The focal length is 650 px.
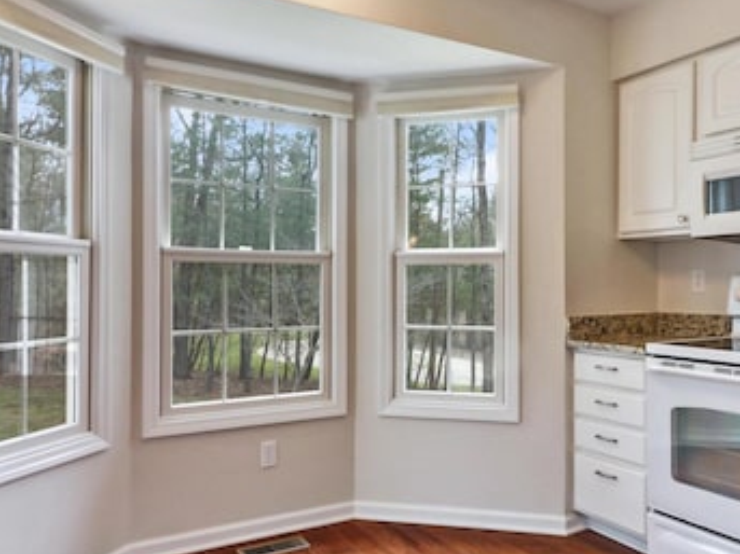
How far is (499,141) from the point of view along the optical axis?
3040 millimetres

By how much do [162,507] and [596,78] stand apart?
273 centimetres

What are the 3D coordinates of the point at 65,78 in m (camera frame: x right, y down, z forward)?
(-1.12, -0.74, 2.60)

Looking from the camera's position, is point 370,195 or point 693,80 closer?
point 693,80

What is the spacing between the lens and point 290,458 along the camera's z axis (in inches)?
120

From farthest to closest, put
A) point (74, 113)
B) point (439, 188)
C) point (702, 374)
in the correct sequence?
1. point (439, 188)
2. point (74, 113)
3. point (702, 374)

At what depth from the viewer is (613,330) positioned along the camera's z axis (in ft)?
9.80

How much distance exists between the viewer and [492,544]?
2.76 meters

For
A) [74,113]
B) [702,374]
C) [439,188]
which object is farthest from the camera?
[439,188]

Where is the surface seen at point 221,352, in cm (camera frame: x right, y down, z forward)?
(-64, 34, 296)

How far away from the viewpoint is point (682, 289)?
3028 millimetres

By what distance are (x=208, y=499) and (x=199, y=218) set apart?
3.99 ft

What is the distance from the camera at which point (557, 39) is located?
2904 millimetres

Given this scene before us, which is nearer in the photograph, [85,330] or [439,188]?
[85,330]

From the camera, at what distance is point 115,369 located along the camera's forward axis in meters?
2.69

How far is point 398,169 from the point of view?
317 cm

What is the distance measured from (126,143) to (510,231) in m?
1.66

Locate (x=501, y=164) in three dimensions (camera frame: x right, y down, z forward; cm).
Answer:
(63, -53, 303)

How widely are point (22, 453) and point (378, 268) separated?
1597 mm

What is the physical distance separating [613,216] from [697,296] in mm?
558

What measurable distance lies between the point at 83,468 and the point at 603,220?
2429mm

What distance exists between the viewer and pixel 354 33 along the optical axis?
255 cm

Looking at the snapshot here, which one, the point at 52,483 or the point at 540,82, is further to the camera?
the point at 540,82
